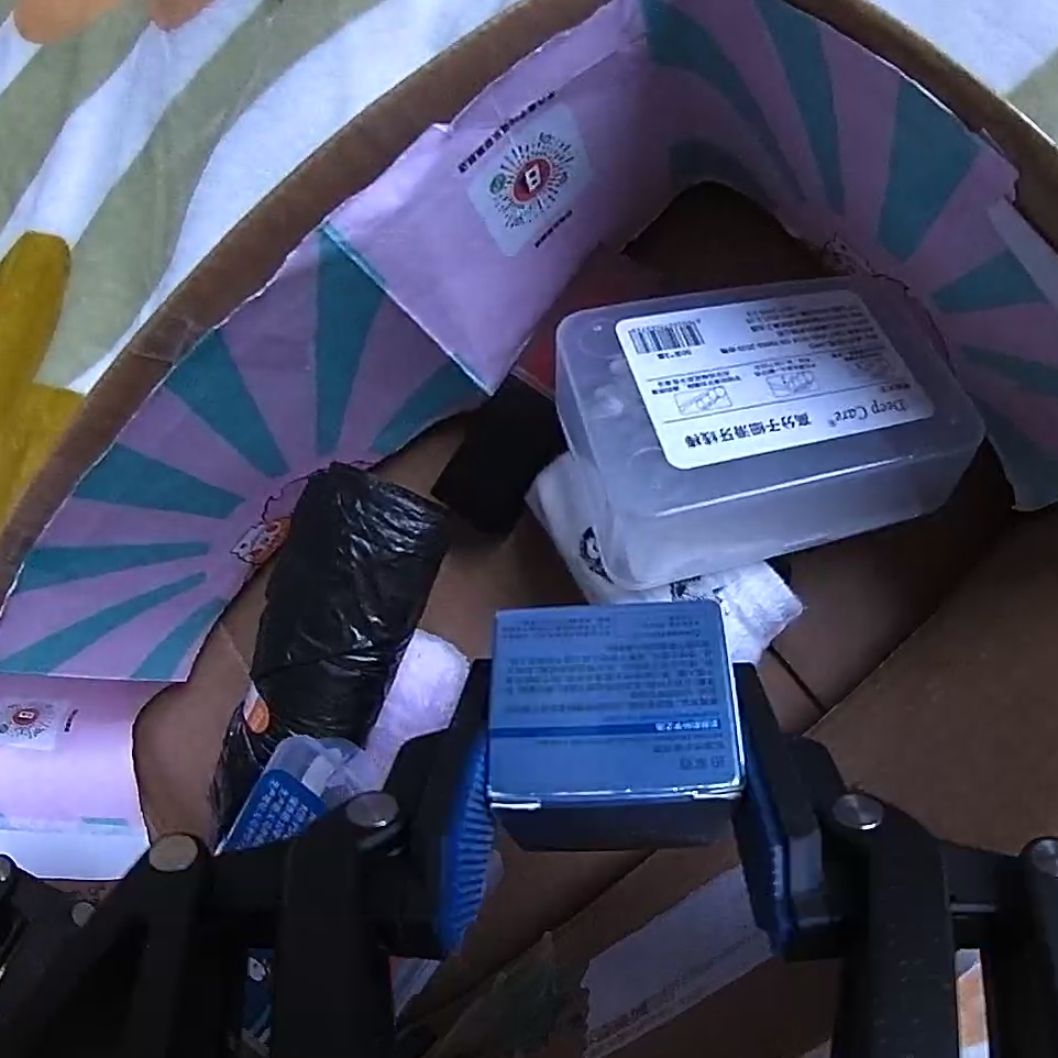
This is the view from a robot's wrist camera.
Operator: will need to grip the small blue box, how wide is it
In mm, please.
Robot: 36
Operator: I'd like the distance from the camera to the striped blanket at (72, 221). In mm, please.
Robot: 236
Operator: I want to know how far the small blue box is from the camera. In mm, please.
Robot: 93
